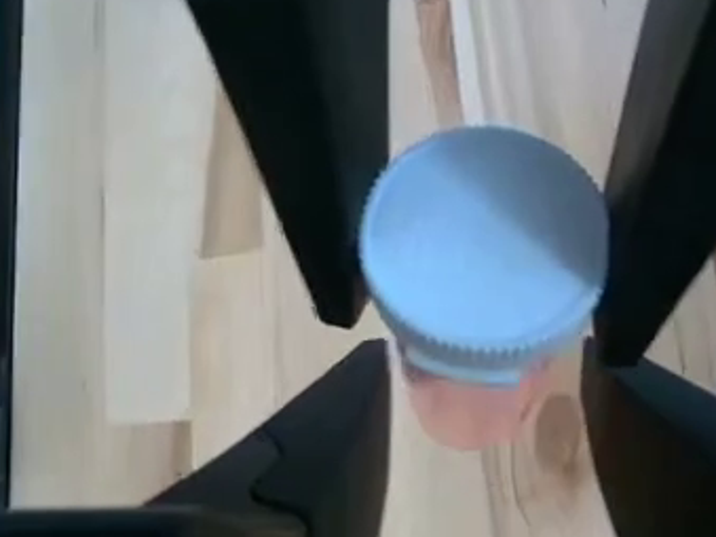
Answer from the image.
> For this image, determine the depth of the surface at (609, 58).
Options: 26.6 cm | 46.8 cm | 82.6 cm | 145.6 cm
26.6 cm
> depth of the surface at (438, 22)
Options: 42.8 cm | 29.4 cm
29.4 cm
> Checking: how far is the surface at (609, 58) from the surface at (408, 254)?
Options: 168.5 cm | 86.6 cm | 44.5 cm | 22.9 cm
22.9 cm
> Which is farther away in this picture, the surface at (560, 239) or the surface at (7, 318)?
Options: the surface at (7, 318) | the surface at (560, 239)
the surface at (7, 318)
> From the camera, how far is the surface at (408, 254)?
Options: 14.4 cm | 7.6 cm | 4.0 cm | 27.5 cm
7.6 cm
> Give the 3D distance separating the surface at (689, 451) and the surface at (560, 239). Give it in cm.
2.6 cm
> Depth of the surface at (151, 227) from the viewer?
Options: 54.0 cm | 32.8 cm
32.8 cm
